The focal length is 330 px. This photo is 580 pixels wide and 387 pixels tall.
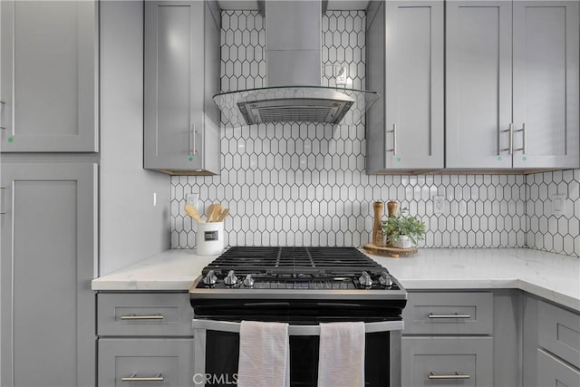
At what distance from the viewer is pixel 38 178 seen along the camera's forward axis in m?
1.38

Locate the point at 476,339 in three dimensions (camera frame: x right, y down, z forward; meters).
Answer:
(0.79, 0.62, 1.40)

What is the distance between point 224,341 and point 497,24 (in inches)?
83.2

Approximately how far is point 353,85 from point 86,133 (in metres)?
1.58

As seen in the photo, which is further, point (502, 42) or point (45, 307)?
point (502, 42)

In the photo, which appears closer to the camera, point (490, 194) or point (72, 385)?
point (72, 385)

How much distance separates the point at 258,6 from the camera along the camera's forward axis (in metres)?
2.17

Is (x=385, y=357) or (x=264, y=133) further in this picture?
(x=264, y=133)

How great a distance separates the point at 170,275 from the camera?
4.83ft

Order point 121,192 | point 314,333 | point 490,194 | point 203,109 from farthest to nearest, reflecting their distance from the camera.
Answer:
point 490,194, point 203,109, point 121,192, point 314,333

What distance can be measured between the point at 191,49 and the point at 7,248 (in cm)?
128

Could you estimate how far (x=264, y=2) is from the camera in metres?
2.07

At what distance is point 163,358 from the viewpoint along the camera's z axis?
54.9 inches

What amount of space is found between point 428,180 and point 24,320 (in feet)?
7.48

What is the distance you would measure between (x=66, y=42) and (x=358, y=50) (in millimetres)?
1651

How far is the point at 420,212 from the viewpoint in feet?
7.25

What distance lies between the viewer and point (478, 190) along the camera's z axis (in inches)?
86.6

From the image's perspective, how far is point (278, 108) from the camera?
180 centimetres

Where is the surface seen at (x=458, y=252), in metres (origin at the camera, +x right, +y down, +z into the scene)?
(1.05, 0.37, 2.06)

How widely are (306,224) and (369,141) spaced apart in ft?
2.22

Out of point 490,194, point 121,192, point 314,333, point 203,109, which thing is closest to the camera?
point 314,333

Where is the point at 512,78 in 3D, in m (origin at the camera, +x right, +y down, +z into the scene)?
(1.21, -0.63, 1.80)

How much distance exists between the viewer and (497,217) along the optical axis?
2.20 metres
